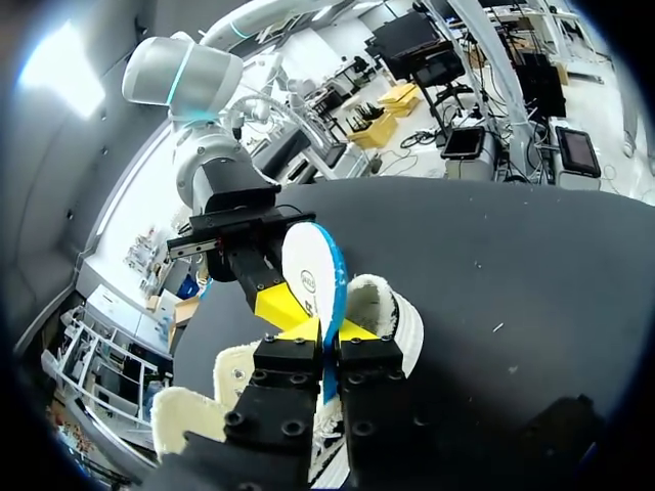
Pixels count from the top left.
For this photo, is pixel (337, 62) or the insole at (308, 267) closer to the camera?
The insole at (308, 267).
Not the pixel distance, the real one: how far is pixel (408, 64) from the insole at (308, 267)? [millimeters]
1705 mm.
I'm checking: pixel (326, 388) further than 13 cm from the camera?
No.
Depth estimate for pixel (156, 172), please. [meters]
3.399 m.
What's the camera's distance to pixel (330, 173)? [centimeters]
153.9 cm.
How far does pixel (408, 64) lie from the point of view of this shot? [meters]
1.089 m.
